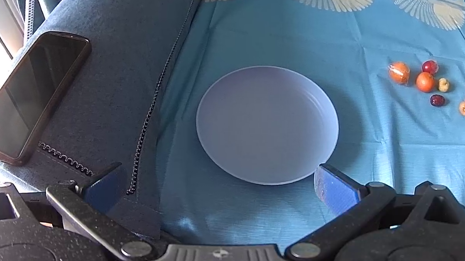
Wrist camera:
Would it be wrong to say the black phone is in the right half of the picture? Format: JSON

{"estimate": "yes"}

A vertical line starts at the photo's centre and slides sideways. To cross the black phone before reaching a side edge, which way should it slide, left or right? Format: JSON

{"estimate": "left"}

